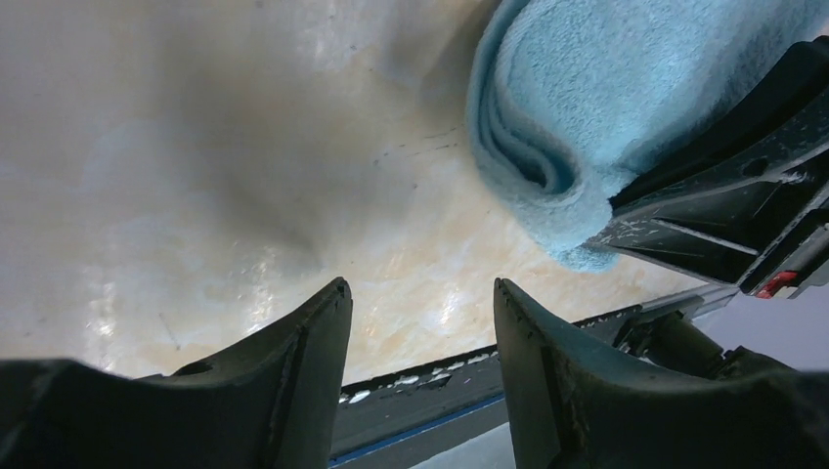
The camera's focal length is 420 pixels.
The forward distance from the fingertips along the tool axis to the light blue towel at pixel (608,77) is 6.2cm.
Compared with the fingertips, the light blue towel sits off to the side by 6.9cm to the right.
